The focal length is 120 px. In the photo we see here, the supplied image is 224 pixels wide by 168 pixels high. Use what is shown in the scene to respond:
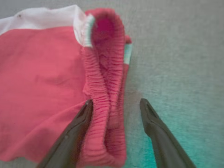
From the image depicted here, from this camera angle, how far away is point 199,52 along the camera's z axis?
109 mm

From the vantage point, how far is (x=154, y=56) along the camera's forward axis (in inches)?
4.53

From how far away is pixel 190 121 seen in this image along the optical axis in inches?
3.57

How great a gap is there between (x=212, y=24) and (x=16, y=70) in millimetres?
221

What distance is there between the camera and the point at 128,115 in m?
0.101

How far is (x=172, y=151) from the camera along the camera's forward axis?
5.7 centimetres

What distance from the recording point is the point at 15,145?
103 millimetres

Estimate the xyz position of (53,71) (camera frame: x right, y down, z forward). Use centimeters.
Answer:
(-6.0, -1.2, 11.9)

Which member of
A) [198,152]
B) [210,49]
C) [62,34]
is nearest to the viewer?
[198,152]

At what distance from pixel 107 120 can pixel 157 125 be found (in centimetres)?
3.7

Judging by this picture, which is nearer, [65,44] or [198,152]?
[198,152]

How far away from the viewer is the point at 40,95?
0.377 feet

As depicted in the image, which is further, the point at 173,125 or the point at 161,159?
the point at 173,125

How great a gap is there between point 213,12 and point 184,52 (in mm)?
65

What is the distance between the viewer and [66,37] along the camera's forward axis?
128 millimetres

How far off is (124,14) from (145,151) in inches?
5.87

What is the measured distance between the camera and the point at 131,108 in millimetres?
102

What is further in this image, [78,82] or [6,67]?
[6,67]

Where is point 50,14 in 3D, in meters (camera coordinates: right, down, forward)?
(-0.068, -0.077, 0.131)

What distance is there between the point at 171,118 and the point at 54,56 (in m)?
0.130

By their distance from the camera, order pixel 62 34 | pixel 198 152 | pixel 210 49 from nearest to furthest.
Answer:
pixel 198 152
pixel 210 49
pixel 62 34

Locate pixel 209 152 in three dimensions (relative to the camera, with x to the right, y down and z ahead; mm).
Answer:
(77, 53, 82)

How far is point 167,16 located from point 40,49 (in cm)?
14.7
